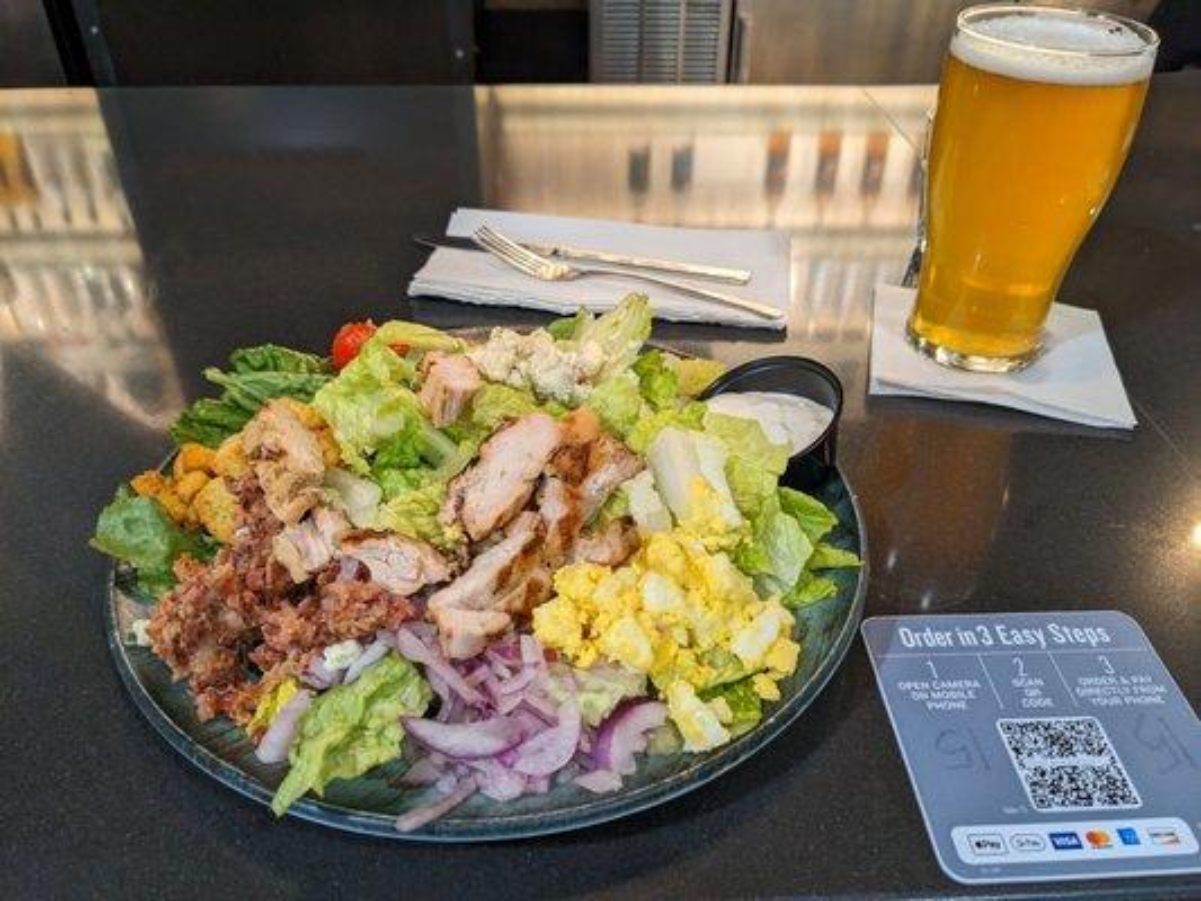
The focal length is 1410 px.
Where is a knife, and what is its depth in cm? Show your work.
Pixel: (598, 257)
Opposite edges: (413, 239), (746, 275)
Size in pixels = √((746 - 413)² + (275 - 239)²) = 335 px
Real size ≈ 17.7 cm
Distance = focal length · real size / size in pixels = 1410 · 17.7 / 335 = 74.5 cm
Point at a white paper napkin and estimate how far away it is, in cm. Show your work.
Pixel: (607, 291)
Opposite edges: (426, 264), (787, 273)
Size in pixels = √((787 - 426)² + (273 - 264)²) = 361 px
Real size ≈ 19.2 cm
Distance = focal length · real size / size in pixels = 1410 · 19.2 / 361 = 75.0 cm
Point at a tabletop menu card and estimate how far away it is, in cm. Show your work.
Pixel: (1039, 746)
Opposite edges: (864, 638), (1197, 850)
Size in pixels = √((1197 - 864)² + (850 - 638)²) = 395 px
Real size ≈ 14.2 cm
Distance = focal length · real size / size in pixels = 1410 · 14.2 / 395 = 50.7 cm
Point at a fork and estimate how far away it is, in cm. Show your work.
Pixel: (582, 271)
Opposite edges: (472, 237), (783, 314)
Size in pixels = √((783 - 472)² + (314 - 237)²) = 320 px
Real size ≈ 17.0 cm
Distance = focal length · real size / size in pixels = 1410 · 17.0 / 320 = 74.9 cm
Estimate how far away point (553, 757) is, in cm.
46.6
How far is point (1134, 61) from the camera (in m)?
0.588
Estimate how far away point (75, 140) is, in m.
0.899
